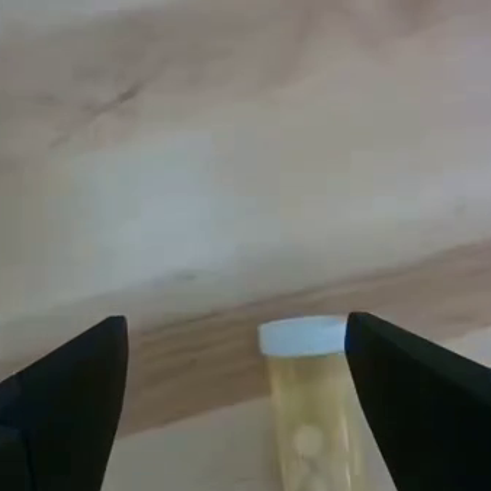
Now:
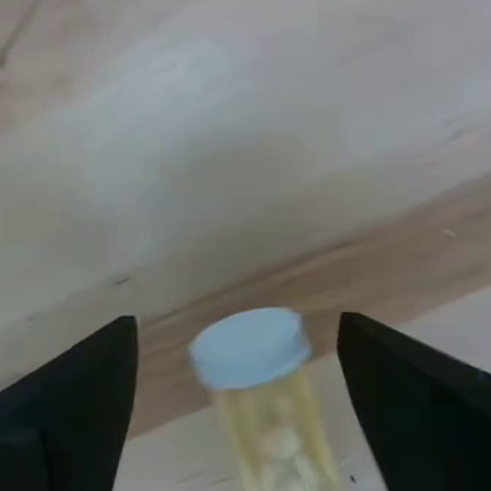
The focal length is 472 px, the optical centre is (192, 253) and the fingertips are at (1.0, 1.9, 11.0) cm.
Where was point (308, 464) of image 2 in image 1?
[336, 460]
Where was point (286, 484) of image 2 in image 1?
[311, 482]
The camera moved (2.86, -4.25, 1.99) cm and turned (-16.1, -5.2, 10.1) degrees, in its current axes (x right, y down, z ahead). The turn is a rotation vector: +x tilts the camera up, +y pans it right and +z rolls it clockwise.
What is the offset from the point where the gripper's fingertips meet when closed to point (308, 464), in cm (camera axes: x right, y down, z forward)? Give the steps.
Same point in image 1: (336, 460)
Lens distortion: small
Without the rotation = (336, 460) rotated by (16.1, 5.2, -10.1) degrees = (394, 290)
Parallax in y = 290 − 464 = -174 px
Pixels from centre = 290 − 253 = 37 px
Depth = (focal length × move down − pixels from centre × move ahead) / parallax = (472 × (-4.25) − 37 × 1.99) / (-174) = (-2006 − 73.63) / (-174) = -2079.63 / (-174) = 12.0 cm
Right of the camera = (x − centre x) × depth / focal length = (308 − 192) × 12.0 / 472 = 2.9 cm
Down from the camera = (y − centre y) × depth / focal length = (464 − 253) × 12.0 / 472 = 5.4 cm
Offset = (right, down, depth) − fingertips = (2.9, 5.4, 12.0) − (1.0, 1.9, 11.0) = (1.9, 3.5, 1.0) cm
Is that point where the fingertips would close? no
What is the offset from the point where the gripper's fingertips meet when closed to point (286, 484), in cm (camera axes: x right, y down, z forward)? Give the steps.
Same point in image 1: (311, 482)
Lens distortion: small
Without the rotation = (311, 482) rotated by (16.1, 5.2, -10.1) degrees = (371, 313)
Parallax in y = 313 − 484 = -171 px
Pixels from centre = 313 − 253 = 60 px
Depth = (focal length × move down − pixels from centre × move ahead) / parallax = (472 × (-4.25) − 60 × 1.99) / (-171) = (-2006 − 119.4) / (-171) = -2125.4 / (-171) = 12.4 cm
Right of the camera = (x − centre x) × depth / focal length = (286 − 192) × 12.4 / 472 = 2.5 cm
Down from the camera = (y − centre y) × depth / focal length = (484 − 253) × 12.4 / 472 = 6.1 cm
Offset = (right, down, depth) − fingertips = (2.5, 6.1, 12.4) − (1.0, 1.9, 11.0) = (1.5, 4.2, 1.4) cm
Is that point where the fingertips would close? no
